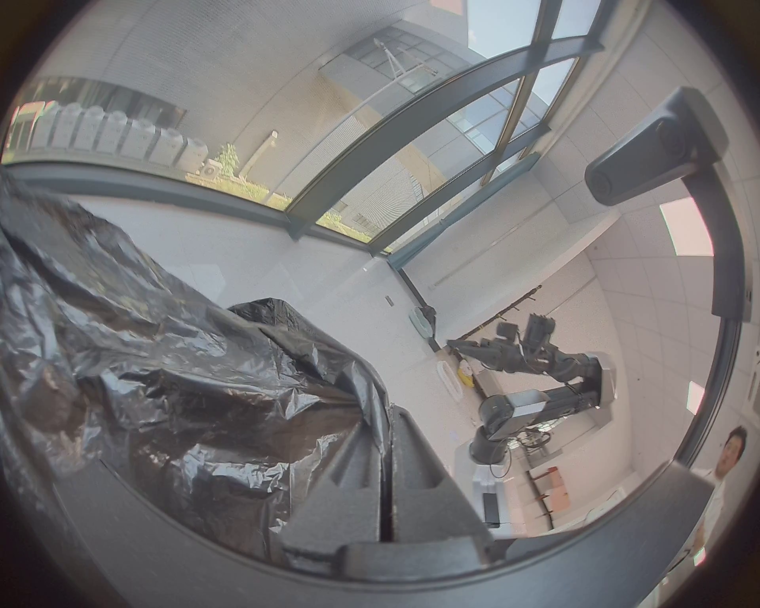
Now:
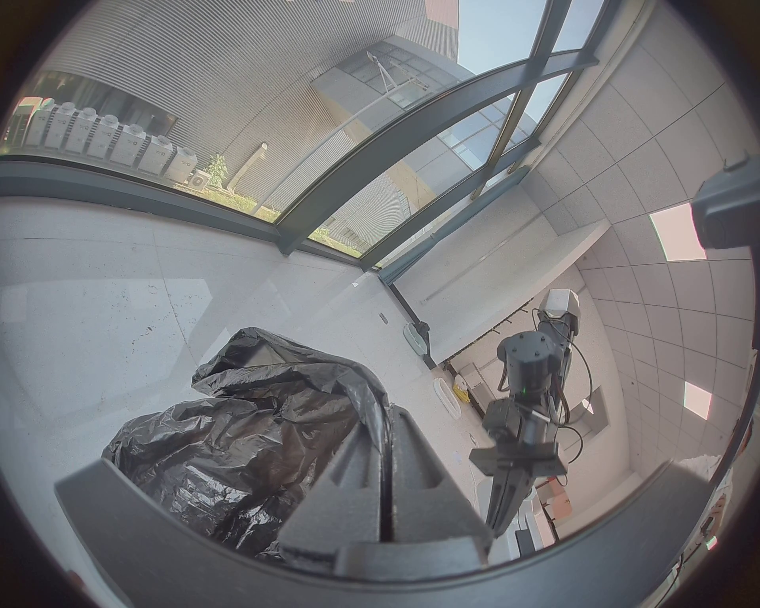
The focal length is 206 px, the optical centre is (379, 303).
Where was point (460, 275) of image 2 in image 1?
[469, 261]
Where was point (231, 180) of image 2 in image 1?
[242, 168]
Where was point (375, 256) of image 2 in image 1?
[384, 241]
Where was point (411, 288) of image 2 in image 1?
[420, 273]
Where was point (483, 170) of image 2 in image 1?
[492, 155]
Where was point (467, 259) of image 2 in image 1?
[477, 245]
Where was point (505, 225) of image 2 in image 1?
[515, 212]
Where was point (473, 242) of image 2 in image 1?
[483, 228]
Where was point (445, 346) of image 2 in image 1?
[450, 330]
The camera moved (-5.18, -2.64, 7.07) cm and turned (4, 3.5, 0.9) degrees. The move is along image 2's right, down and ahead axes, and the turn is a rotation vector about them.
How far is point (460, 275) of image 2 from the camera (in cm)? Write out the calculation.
In image 1: (469, 261)
Lens distortion: small
Without the rotation = (469, 261) rotated by (-4, -3.5, -0.9) degrees = (453, 275)
Disparity in x = 453 - 460 = -7 px, too small to triangulate
Depth by eye: about 294.0 cm
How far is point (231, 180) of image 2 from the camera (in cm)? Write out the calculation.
In image 1: (242, 168)
Lens distortion: too large to triangulate
Depth by eye: about 61.1 cm
